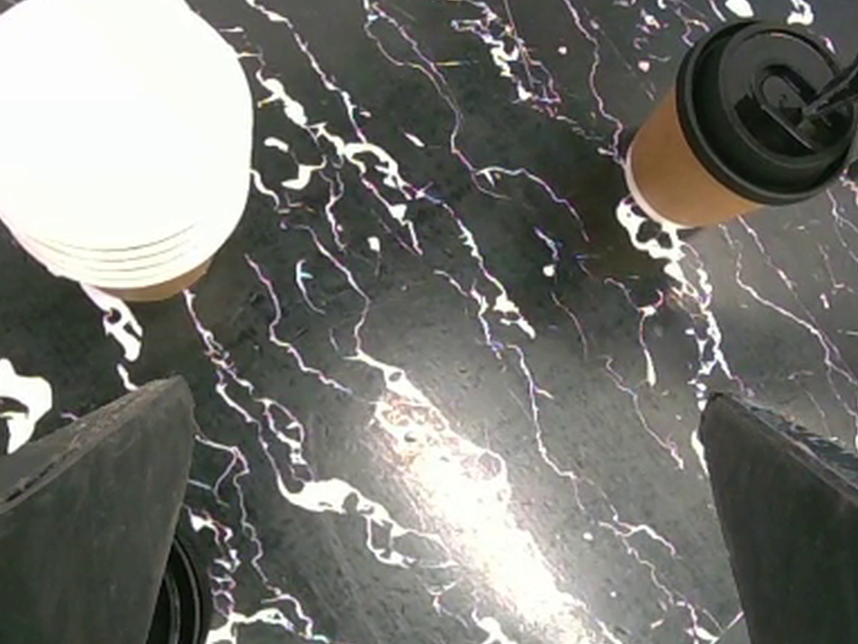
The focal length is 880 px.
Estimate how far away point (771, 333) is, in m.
0.48
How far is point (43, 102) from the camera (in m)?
0.26
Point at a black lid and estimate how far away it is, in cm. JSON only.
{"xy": [746, 81], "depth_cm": 38.1}
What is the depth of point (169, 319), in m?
0.40
